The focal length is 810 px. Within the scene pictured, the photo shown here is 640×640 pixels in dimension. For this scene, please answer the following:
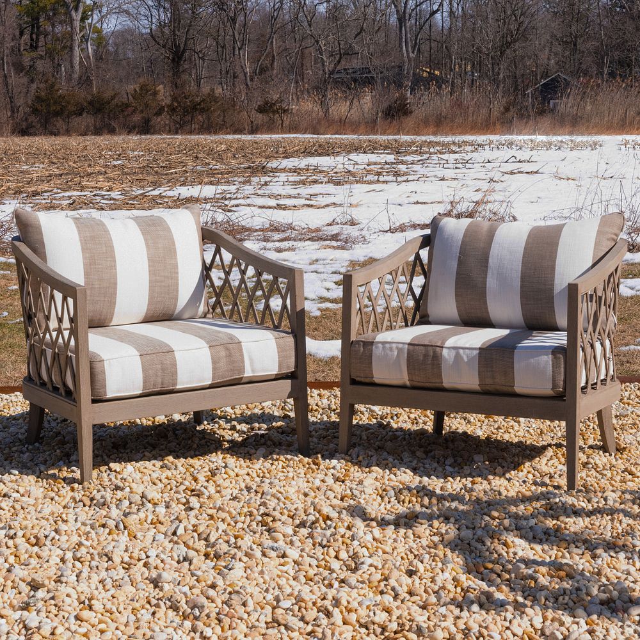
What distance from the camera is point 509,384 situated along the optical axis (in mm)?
2574

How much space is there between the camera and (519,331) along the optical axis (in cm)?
298

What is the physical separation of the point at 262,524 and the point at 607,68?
29.2 metres

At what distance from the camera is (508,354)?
2.57m

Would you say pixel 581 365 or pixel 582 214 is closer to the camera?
pixel 581 365

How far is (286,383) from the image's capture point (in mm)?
2889

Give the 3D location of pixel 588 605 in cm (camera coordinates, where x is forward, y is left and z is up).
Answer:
(183, -61, -64)

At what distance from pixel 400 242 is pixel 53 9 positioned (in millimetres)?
30816

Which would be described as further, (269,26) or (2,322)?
(269,26)

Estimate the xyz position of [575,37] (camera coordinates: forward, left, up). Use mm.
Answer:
(30203, -9480, 10503)

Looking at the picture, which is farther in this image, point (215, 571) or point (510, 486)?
point (510, 486)

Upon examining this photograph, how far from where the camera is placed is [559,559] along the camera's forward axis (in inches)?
81.7

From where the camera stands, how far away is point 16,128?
77.9 ft

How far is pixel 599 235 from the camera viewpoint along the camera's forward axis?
2996 millimetres

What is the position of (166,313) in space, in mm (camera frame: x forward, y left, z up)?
(3195, 605, 26)

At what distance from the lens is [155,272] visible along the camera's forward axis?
315 centimetres

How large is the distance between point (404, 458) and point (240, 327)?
30.0 inches

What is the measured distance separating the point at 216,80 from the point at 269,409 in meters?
36.6

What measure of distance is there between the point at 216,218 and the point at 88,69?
23.5 m

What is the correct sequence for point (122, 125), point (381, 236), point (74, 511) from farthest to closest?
point (122, 125)
point (381, 236)
point (74, 511)

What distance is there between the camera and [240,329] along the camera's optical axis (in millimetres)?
2924

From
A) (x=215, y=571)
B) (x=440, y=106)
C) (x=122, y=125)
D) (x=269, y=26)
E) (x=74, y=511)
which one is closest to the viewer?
(x=215, y=571)

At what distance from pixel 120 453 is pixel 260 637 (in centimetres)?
138
